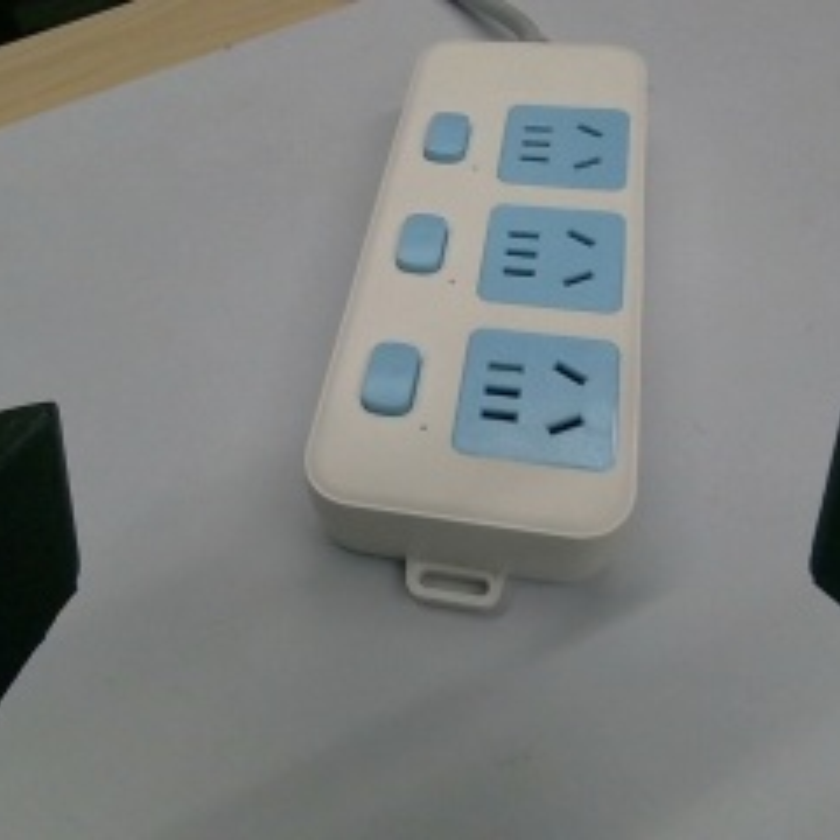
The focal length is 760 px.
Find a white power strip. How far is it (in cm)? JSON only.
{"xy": [484, 323], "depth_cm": 18.0}
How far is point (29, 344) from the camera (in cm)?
22.9
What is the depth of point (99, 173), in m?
0.269
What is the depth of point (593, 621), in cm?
17.0
